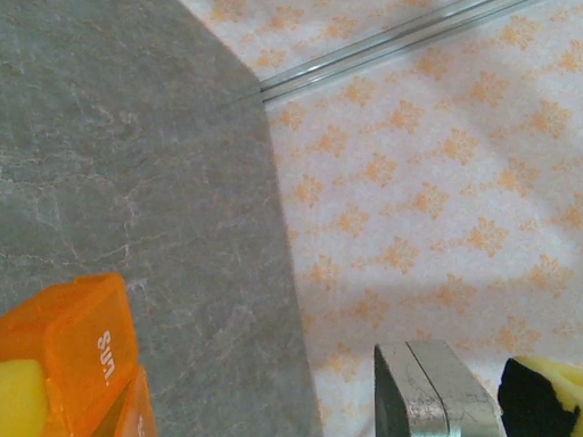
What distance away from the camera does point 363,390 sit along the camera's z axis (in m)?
0.68

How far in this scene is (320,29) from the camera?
69.7cm

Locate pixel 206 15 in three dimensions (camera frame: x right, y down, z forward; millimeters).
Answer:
(-118, -282, 612)

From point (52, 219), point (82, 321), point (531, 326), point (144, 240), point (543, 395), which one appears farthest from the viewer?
point (531, 326)

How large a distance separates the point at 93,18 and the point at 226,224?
0.25 m

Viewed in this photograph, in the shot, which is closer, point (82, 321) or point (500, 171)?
point (82, 321)

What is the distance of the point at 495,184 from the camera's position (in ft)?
2.17

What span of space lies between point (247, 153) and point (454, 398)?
1.846ft

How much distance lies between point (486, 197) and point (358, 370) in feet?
1.05

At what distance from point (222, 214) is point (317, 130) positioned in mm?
317

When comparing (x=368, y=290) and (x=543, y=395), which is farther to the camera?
(x=368, y=290)

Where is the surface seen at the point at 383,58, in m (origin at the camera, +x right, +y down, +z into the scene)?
(0.151, -0.265, 0.745)

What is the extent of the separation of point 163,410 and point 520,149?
58.4 cm

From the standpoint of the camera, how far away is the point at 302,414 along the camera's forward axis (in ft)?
1.95

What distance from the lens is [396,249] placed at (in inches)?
27.46

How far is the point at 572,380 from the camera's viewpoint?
7.8 cm

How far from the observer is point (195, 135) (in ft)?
1.70

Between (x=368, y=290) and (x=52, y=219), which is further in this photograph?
(x=368, y=290)

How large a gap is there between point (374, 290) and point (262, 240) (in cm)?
20.4

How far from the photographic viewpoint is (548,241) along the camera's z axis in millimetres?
625

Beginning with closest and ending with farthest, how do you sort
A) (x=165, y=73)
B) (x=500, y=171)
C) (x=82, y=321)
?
(x=82, y=321)
(x=165, y=73)
(x=500, y=171)

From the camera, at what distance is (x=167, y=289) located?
39.8cm

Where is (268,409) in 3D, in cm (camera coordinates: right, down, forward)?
(-2.7, 21.8, 51.2)
